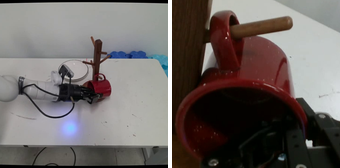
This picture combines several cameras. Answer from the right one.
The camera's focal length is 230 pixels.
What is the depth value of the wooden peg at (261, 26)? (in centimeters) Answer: 15.2 cm
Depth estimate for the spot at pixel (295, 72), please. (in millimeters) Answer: 401 mm
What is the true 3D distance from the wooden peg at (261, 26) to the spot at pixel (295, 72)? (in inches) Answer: 10.2 in
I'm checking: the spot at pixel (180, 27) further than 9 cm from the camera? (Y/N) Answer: Y
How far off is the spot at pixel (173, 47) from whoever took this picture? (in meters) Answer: 0.160 m
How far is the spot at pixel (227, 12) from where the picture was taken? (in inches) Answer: 6.3 in
